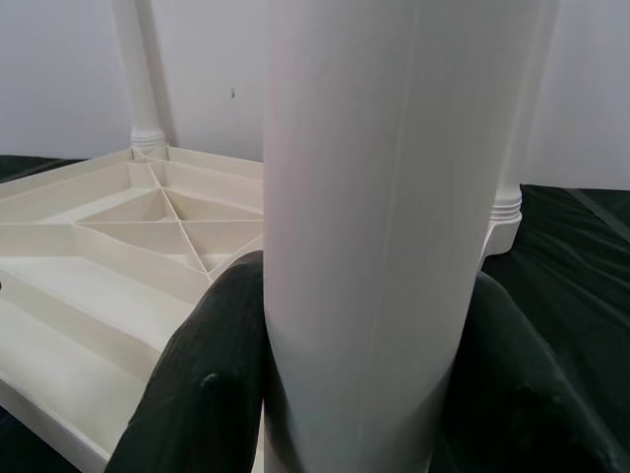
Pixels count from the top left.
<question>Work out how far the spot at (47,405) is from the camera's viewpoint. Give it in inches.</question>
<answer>The range from the camera to the spot at (47,405) is 7.9 inches.</answer>
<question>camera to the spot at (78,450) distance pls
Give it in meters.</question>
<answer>From the lens, the spot at (78,450) is about 0.181 meters away.</answer>
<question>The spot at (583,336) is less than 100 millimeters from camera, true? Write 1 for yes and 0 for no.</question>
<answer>0</answer>
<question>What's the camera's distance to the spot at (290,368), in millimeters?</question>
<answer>The spot at (290,368) appears at a camera distance of 61 millimeters.</answer>
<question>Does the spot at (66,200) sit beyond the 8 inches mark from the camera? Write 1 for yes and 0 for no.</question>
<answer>1</answer>
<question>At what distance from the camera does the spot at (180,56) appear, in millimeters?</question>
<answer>Measured from the camera, the spot at (180,56) is 592 millimeters away.</answer>
